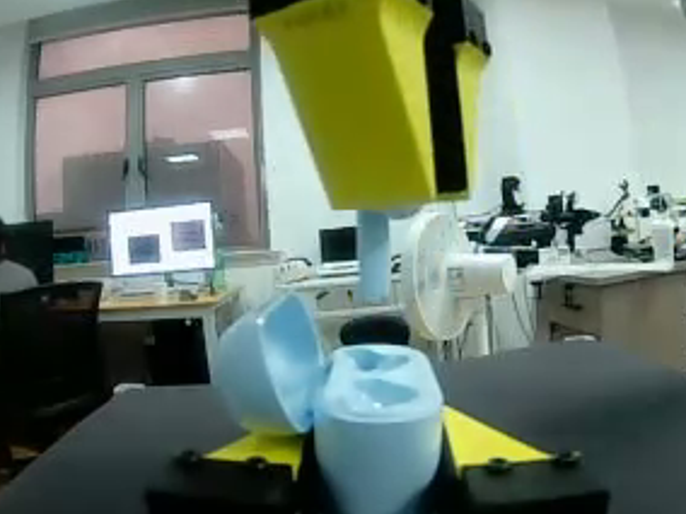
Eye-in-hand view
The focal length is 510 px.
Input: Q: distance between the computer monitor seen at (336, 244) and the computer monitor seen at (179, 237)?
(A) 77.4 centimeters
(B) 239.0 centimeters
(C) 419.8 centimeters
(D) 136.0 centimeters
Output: A
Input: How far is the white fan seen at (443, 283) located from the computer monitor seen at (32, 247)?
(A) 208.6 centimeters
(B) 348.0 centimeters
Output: A
